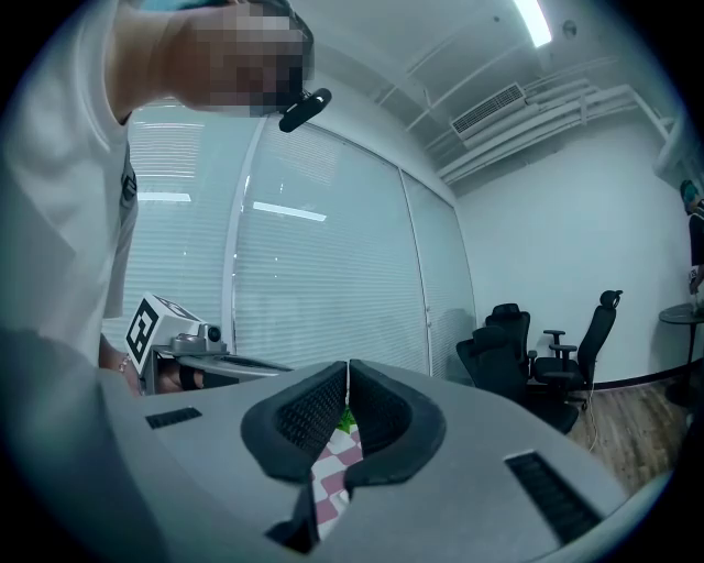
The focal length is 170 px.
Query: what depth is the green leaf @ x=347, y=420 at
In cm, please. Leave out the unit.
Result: 45.6
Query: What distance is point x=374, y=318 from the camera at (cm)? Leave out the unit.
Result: 84.2
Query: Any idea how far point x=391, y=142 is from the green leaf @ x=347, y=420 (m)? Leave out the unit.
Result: 2.102
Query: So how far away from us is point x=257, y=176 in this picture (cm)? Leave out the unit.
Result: 63.9
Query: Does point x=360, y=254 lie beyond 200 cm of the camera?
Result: No.
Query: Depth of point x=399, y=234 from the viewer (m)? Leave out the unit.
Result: 1.105
